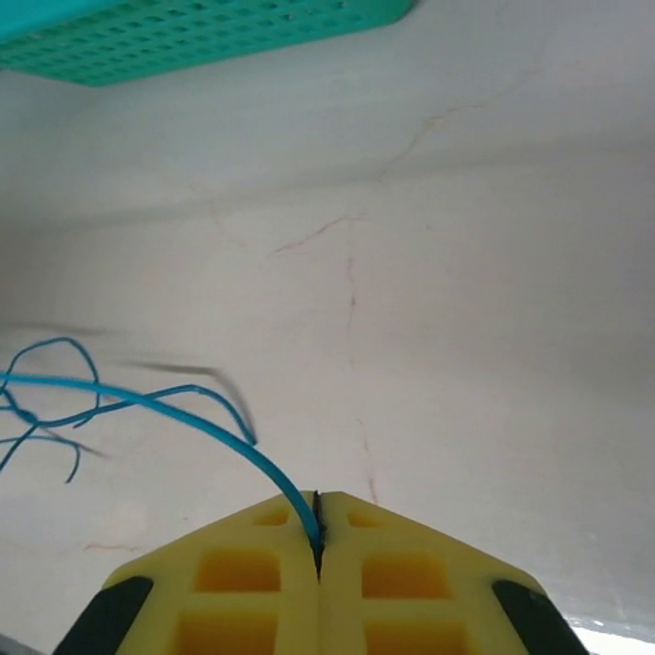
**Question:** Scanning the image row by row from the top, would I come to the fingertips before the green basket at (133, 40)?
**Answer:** No.

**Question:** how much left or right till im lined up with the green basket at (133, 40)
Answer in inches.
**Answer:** Left by 3.1 inches.

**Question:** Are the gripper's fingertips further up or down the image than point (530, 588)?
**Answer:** Up.

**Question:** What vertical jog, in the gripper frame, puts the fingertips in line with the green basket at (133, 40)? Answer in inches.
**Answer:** Up by 3.1 inches.

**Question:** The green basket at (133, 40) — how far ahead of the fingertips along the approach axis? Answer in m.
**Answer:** 0.181 meters.

